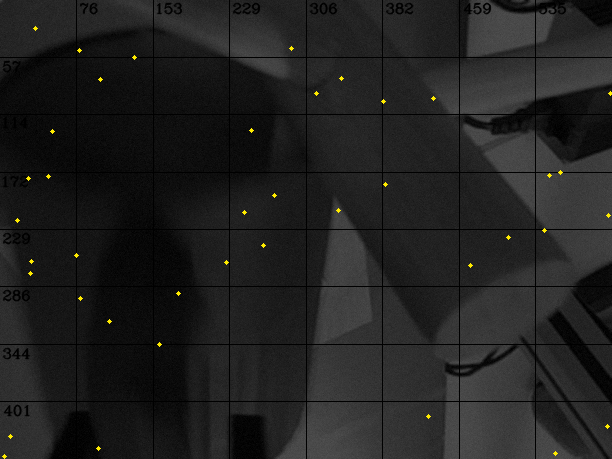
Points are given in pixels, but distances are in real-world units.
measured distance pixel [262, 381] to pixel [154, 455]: 2.5 centimetres
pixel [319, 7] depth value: 14.5 centimetres
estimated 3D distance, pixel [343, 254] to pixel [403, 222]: 52.5 centimetres
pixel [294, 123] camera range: 13.8 centimetres
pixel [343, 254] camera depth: 64.4 centimetres
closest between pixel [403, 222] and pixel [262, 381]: pixel [403, 222]
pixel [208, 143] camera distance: 16.0 centimetres
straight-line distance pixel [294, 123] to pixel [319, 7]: 2.4 centimetres
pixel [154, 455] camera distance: 15.0 centimetres
